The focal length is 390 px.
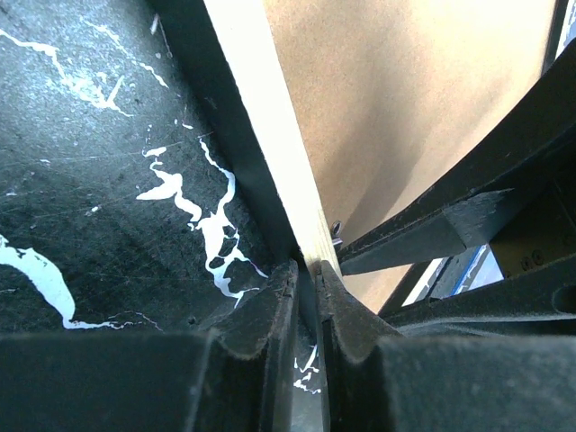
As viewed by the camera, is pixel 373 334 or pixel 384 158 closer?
pixel 373 334

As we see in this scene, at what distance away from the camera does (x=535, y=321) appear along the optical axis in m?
0.123

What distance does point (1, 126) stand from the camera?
0.078 m

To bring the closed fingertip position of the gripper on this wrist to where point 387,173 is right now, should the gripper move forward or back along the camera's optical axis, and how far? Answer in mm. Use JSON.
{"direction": "forward", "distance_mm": 37}

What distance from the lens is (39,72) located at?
3.15 inches

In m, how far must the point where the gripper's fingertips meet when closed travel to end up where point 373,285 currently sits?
0.089

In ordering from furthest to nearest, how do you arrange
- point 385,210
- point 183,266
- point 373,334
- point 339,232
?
1. point 385,210
2. point 339,232
3. point 183,266
4. point 373,334

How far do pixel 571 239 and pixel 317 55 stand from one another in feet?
0.362

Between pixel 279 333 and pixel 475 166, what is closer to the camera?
pixel 279 333

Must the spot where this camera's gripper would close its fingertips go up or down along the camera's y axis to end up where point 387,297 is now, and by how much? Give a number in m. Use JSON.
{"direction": "down", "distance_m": 0.033}

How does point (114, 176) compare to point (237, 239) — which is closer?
point (114, 176)

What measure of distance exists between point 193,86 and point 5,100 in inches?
1.63

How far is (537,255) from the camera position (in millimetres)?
149

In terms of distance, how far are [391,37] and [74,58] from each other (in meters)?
0.112

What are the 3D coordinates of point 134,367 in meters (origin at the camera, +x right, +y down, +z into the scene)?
(-0.012, 0.012, 0.032)

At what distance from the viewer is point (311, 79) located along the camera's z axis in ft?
0.406

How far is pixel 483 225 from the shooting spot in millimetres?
156

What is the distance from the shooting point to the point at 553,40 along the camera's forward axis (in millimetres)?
326

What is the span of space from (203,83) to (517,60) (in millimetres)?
271

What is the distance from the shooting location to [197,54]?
0.309ft

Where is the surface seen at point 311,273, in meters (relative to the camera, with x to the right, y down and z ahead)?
(0.009, 0.021, 0.145)

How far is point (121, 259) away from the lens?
10.8 centimetres

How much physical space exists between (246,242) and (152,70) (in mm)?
67

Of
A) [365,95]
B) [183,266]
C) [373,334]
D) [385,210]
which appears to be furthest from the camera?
[385,210]

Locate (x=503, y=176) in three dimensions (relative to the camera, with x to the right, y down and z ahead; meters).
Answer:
(0.073, -0.013, 0.128)

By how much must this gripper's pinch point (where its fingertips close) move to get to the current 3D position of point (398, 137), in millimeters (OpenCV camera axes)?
(46, -56, 32)

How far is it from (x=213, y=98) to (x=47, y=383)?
3.31 inches
